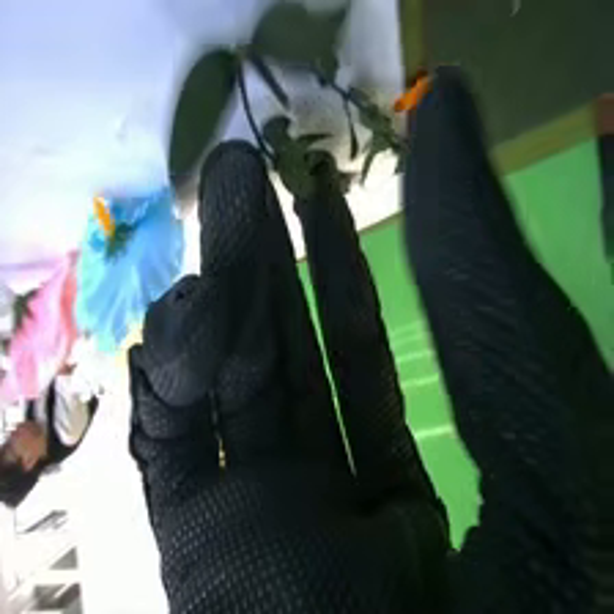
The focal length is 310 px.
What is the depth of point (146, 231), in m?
0.116
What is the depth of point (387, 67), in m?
0.094
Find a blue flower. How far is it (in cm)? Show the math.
Pixel: (135, 275)
Edge pixels: (80, 268), (179, 268)
Span in pixels = 179 − 80 = 99 px
Physical span ≈ 3.8 cm
Distance = focal length × physical span ÷ span in pixels = 310 × 3.8 ÷ 99 = 11.9 cm
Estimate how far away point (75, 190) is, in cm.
10.5
